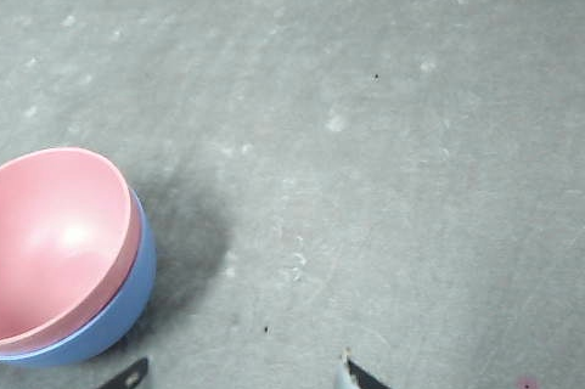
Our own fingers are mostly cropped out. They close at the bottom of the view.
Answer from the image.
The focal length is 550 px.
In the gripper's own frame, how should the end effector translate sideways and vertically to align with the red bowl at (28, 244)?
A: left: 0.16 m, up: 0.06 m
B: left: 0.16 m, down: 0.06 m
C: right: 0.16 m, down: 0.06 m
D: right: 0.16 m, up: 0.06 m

B

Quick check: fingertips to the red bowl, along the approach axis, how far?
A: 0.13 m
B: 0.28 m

B

